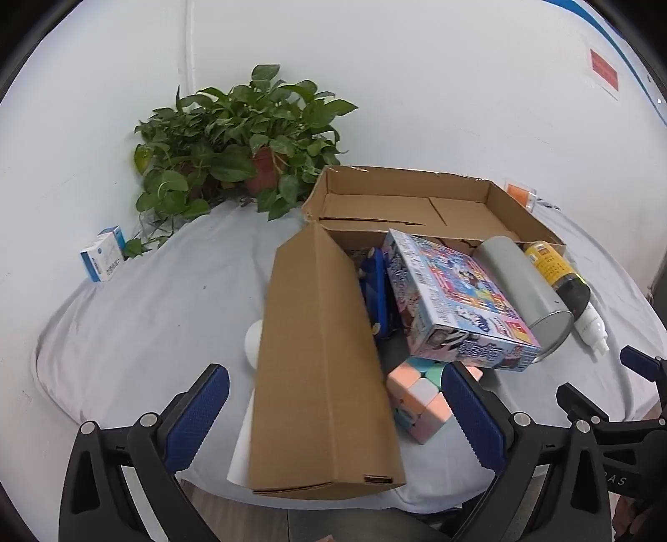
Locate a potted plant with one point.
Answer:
[250,142]

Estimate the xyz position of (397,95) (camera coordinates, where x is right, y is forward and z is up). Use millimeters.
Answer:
(203, 626, 606)

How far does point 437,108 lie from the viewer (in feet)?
2.10

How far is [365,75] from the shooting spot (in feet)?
1.93

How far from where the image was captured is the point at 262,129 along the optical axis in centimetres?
52.1

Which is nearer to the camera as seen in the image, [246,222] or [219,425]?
[219,425]

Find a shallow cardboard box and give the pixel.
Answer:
(400, 184)

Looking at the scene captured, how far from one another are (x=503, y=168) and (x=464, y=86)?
346 mm

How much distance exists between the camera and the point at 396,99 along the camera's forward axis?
0.64 meters

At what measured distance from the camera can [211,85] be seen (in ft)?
1.90

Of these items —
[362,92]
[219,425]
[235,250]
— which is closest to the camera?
[219,425]

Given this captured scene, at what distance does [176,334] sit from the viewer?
0.33 meters

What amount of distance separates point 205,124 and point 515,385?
2.877 feet

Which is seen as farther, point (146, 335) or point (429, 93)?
point (429, 93)

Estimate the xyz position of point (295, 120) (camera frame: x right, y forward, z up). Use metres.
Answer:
(-0.093, 0.531, 0.410)

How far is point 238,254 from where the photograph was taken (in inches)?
19.55

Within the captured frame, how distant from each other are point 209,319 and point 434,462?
0.35m

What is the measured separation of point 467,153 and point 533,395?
0.81m

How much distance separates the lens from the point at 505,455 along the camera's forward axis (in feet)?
0.17
